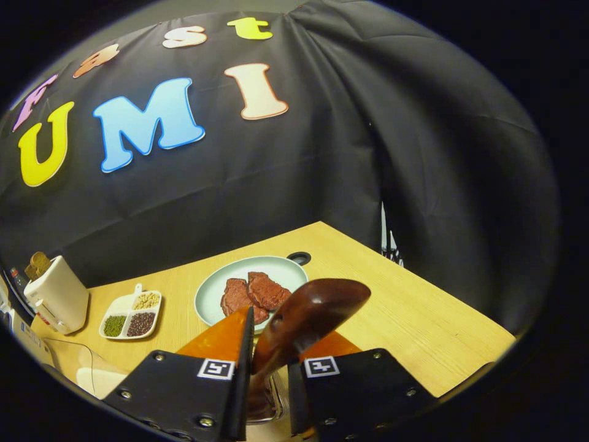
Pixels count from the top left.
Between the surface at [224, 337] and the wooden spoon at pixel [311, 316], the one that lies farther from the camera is the surface at [224, 337].
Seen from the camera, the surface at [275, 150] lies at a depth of 58.7 centimetres.
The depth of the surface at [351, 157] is 65.4 centimetres.
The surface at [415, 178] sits 55.6 centimetres from the camera.
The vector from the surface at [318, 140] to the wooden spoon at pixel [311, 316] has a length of 67.6 centimetres.
